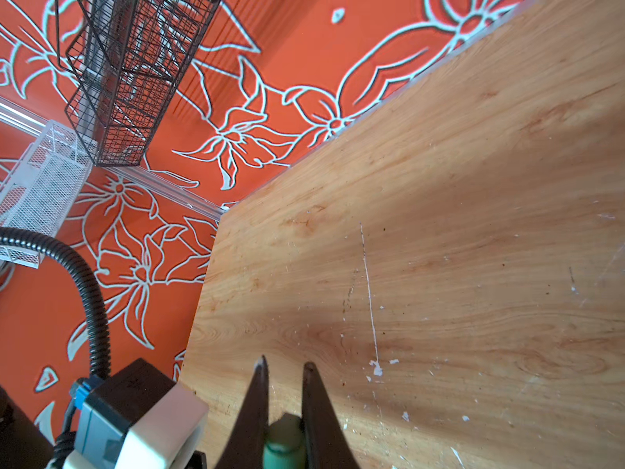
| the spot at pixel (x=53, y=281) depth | 535 millimeters |
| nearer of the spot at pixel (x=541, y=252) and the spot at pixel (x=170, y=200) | the spot at pixel (x=541, y=252) |
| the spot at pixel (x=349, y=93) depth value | 458 millimeters |
